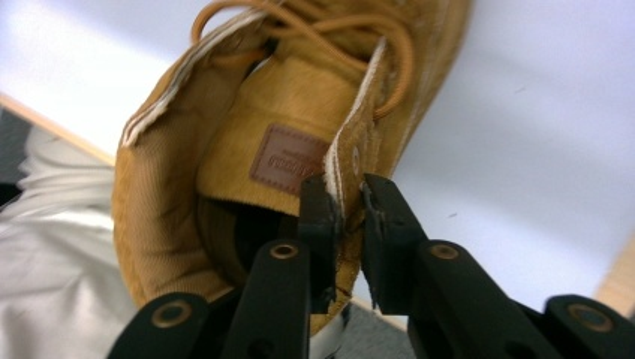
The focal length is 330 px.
Could you estimate how far the spot at (334, 180) is from the camera? Answer: Approximately 10.4 centimetres
Could you estimate how far the spot at (562, 178) is from the camera? Answer: Approximately 21.5 centimetres
Could you estimate how far the boot at (286, 112) is from the camera? Answer: Approximately 17.7 centimetres
Could you estimate how far the spot at (505, 186) is from the camera? Answer: Approximately 22.2 centimetres
Could you estimate how far the spot at (393, 223) is from the camera? Answer: Approximately 8.0 centimetres
Could you estimate how far the spot at (87, 68) is from the camera? Answer: Approximately 28.4 centimetres
Now find how far the spot at (129, 60) is from the boot at (286, 112). Answer: Approximately 18.4 centimetres
How far away from the viewer does the spot at (256, 86) sit? Answer: Approximately 18.7 centimetres
